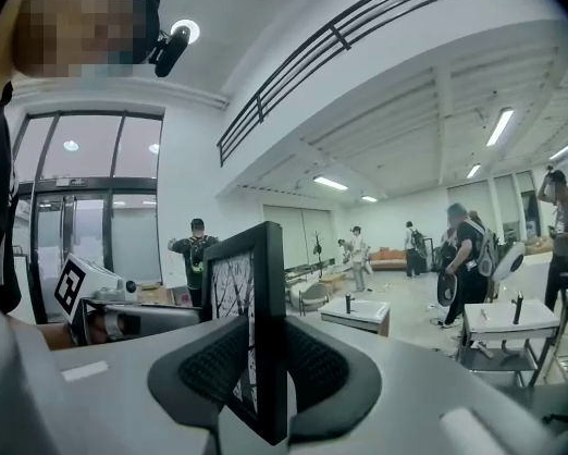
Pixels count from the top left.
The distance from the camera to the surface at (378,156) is 2.99 m.
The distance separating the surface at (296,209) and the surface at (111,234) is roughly 5.02 m.
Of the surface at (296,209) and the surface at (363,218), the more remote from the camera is the surface at (363,218).
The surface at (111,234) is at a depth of 2.09 m.
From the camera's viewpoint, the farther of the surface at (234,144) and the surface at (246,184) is the surface at (246,184).
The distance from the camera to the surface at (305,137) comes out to 2.29 m.
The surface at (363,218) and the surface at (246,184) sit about 4.93 m from each other.
